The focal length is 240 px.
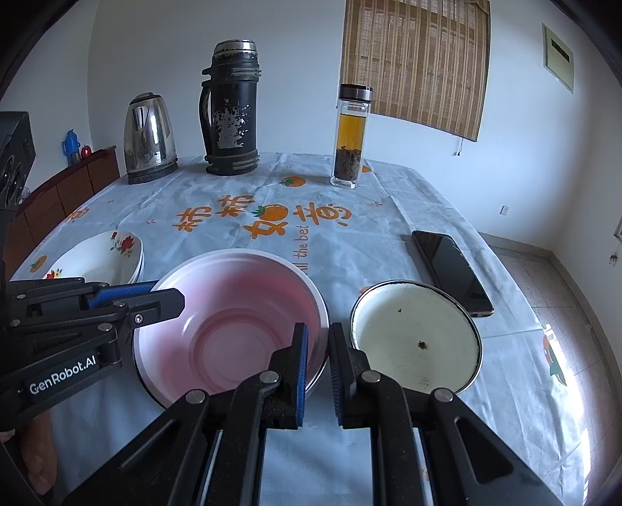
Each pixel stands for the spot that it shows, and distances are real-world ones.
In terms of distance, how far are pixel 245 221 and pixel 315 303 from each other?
0.783ft

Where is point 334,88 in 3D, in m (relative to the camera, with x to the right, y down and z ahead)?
(0.151, -1.256, 1.329)

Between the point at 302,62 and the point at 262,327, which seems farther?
the point at 302,62

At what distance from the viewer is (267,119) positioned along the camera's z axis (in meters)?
1.49

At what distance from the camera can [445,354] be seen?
0.17m

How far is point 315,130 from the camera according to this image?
1.54 meters

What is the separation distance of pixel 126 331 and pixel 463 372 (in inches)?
8.05

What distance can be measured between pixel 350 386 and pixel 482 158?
223.4 centimetres

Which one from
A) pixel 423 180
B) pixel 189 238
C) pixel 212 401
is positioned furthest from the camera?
pixel 423 180

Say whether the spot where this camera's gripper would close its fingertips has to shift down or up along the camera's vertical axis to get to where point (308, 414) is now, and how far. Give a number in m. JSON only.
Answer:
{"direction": "down", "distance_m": 0.067}

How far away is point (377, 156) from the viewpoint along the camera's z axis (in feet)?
5.40

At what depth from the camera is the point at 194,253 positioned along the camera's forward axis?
274 mm

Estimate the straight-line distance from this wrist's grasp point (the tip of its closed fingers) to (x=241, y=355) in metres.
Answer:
0.07

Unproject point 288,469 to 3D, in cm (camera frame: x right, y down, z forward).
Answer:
(-1.6, 13.1, 11.3)

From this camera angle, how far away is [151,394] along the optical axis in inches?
3.47

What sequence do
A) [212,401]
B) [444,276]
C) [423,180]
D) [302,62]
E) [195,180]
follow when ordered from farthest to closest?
[302,62]
[423,180]
[195,180]
[444,276]
[212,401]

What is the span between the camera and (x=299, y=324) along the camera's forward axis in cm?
11.7

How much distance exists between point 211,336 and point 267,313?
48mm

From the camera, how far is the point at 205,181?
1.530 ft

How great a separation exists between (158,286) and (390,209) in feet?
1.26

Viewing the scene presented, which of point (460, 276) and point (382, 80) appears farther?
point (382, 80)

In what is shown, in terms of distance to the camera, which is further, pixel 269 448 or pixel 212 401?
pixel 269 448

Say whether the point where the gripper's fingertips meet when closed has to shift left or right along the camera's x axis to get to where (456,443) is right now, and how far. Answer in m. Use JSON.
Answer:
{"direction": "right", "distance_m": 0.037}

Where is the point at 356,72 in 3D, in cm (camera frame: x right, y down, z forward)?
(30.6, -139.0, 125.9)

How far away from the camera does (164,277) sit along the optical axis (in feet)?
0.45

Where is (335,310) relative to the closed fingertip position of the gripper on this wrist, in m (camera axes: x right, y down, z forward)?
(0.020, 0.004, 0.094)

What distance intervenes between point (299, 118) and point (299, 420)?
1.82 metres
